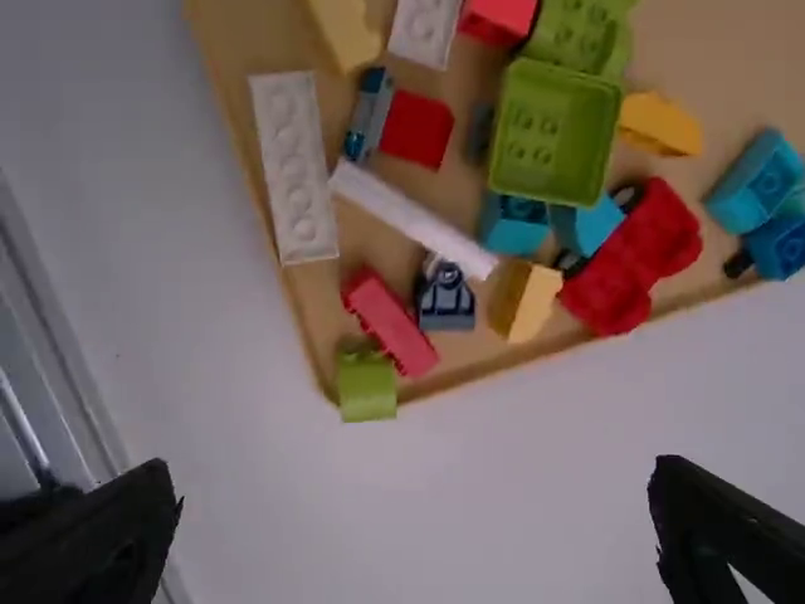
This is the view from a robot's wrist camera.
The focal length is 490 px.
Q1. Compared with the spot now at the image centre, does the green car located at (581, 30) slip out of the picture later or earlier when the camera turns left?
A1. earlier

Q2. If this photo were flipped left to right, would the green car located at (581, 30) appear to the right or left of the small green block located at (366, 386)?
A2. left

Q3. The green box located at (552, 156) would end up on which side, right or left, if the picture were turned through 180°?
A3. left

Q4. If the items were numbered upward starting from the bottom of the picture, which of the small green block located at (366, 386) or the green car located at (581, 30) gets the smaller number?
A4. the small green block

